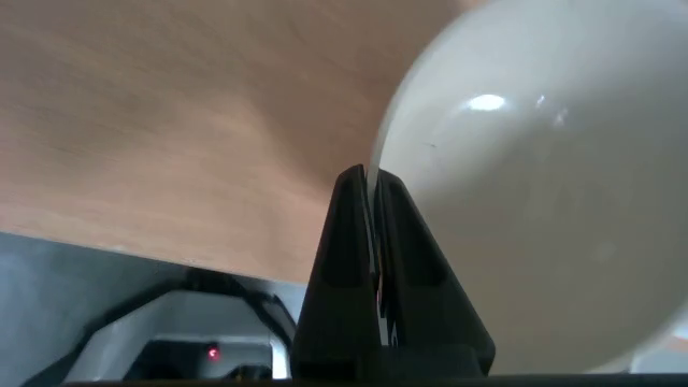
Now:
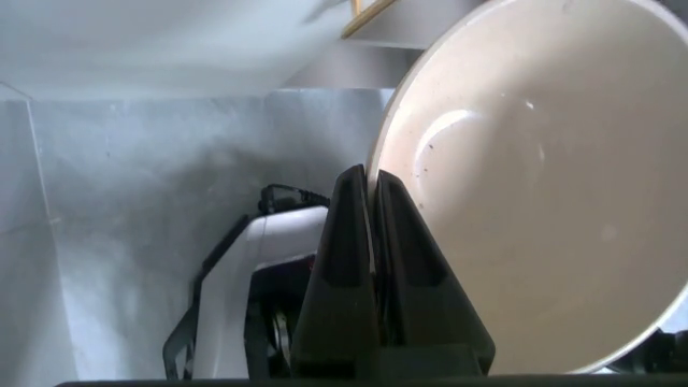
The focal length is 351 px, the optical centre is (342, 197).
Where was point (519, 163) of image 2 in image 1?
out of view
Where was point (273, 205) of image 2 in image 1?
[199, 283]
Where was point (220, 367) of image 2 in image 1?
out of view
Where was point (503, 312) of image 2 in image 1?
out of view
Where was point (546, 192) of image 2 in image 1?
out of view
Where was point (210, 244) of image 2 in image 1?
[130, 283]
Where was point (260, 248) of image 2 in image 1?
[167, 321]
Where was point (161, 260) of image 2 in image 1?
[75, 282]
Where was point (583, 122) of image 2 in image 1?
out of view
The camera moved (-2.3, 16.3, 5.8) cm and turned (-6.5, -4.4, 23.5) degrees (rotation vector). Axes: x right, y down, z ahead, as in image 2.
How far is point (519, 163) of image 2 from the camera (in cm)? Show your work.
Match in image 1: out of view, so can't triangulate
Estimated depth ≈ 18.9 cm
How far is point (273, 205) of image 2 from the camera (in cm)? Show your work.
Match in image 1: (199, 283)
Lens distortion: small
Corrected for the turn = (199, 283) rotated by (6.5, 4.4, -23.5) degrees = (268, 283)
Shift in y = 283 - 205 = 78 px
Pixels from centre = 283 - 197 = 86 px
Depth = (focal length × move down - pixels from centre × move ahead) / shift = (351 × 16.3 - 86 × 5.8) / 78 = (5721.3 - 498.8) / 78 = 5222.5 / 78 = 67.0 cm
